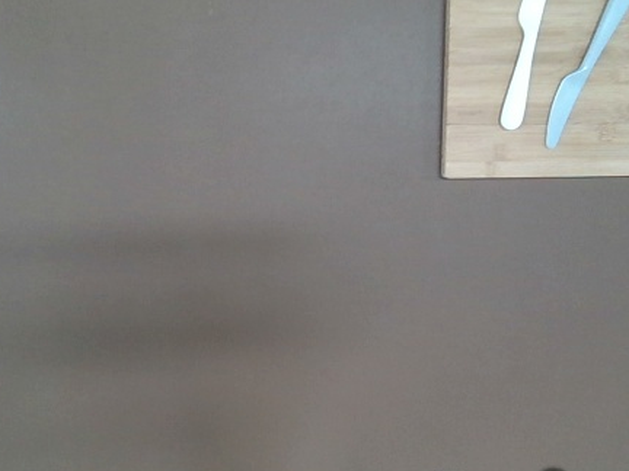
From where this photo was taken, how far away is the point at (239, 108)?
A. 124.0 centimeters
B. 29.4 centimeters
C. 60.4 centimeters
C. 60.4 centimeters
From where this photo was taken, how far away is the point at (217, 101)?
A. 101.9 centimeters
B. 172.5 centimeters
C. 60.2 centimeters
C. 60.2 centimeters
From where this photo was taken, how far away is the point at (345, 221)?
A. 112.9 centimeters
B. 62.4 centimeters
B. 62.4 centimeters
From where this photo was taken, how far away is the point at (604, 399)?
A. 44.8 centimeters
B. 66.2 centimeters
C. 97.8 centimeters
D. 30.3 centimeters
B. 66.2 centimeters
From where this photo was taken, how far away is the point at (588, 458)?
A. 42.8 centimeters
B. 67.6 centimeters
B. 67.6 centimeters
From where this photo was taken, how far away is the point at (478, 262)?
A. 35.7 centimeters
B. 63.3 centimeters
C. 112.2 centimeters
B. 63.3 centimeters
